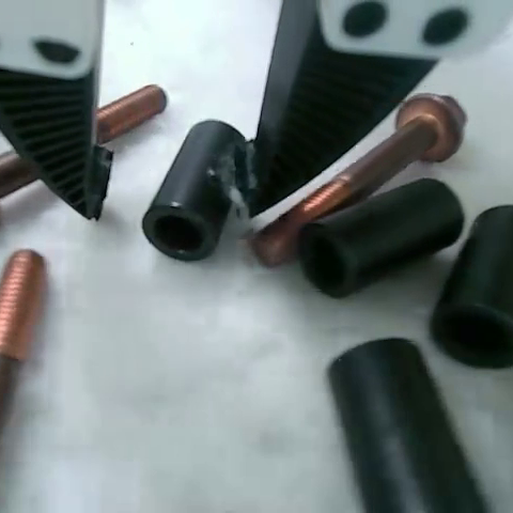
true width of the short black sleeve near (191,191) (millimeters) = 19
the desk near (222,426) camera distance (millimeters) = 100
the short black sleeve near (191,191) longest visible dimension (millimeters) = 42
